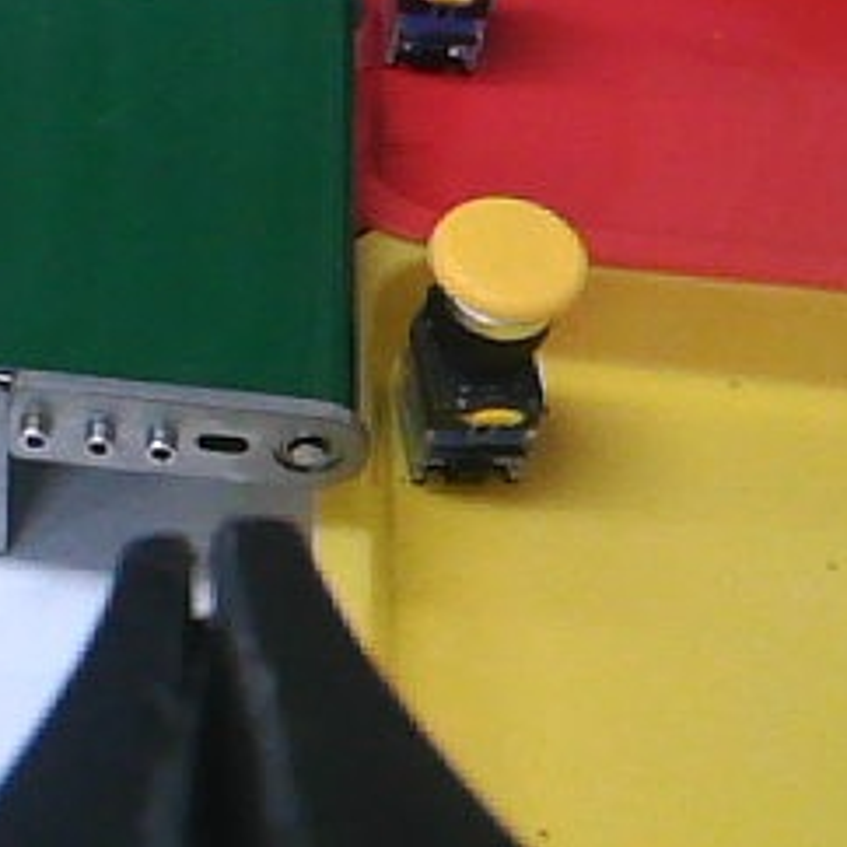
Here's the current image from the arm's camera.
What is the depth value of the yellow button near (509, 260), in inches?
approx. 16.1 inches

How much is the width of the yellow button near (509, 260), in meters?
approx. 0.036 meters

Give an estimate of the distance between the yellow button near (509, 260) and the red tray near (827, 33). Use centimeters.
approx. 24.3 centimeters

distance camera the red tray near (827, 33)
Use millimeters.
approx. 593 millimeters

